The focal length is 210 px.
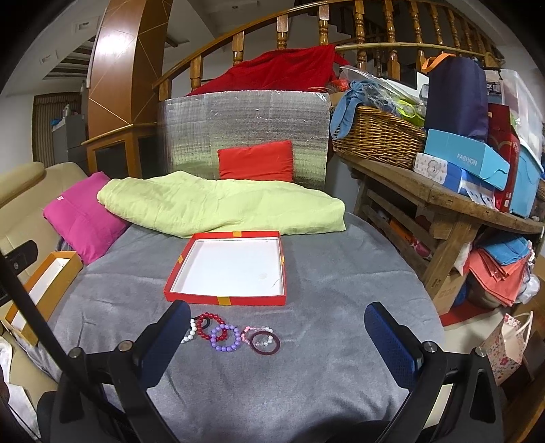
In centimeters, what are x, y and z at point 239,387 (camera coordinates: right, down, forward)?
(-5.8, 23.3, 26.9)

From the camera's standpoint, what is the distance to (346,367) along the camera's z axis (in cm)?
29.9

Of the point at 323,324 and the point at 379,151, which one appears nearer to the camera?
the point at 323,324

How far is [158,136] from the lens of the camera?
1015mm

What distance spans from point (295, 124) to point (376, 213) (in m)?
0.70

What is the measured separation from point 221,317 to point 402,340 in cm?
37.2

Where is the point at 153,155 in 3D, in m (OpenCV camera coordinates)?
(-0.763, -0.526, 1.055)

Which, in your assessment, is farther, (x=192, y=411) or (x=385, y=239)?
(x=385, y=239)

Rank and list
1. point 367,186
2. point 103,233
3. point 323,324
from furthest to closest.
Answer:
point 367,186, point 103,233, point 323,324

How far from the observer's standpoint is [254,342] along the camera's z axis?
1.122ft

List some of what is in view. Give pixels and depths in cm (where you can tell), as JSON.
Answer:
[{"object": "shallow red cardboard tray", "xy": [224, 300], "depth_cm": 40.6}, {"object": "beaded bracelets", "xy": [224, 335]}]

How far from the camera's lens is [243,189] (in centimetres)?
80.6

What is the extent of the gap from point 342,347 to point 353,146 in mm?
750

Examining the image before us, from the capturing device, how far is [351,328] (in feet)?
1.21

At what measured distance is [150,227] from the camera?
62.3 centimetres

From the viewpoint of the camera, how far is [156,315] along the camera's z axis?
37.6cm

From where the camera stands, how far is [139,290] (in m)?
0.43

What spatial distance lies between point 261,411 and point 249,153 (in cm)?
111.7
